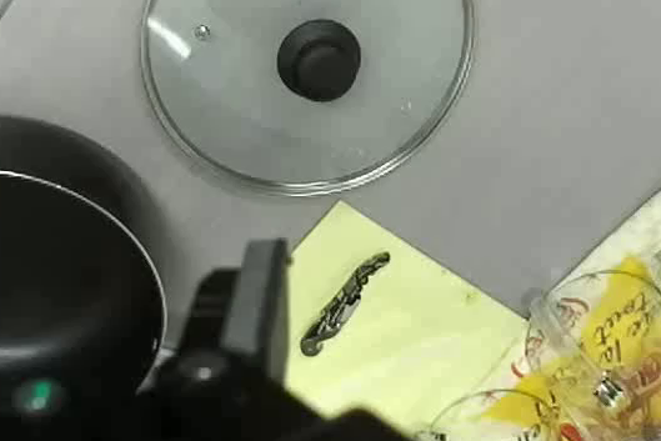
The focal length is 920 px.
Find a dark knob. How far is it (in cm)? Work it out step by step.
Position in the image: (319, 53)
Edges: (303, 97), (334, 21)
Span in the image = sqrt((334 - 303)**2 + (97 - 21)**2) = 82 px
Actual span ~ 5.6 cm
Distance from the camera = focal length * actual span / span in the image = 920 * 5.6 / 82 = 62.8 cm
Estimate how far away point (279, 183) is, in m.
0.729
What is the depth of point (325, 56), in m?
0.622
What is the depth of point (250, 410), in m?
0.107
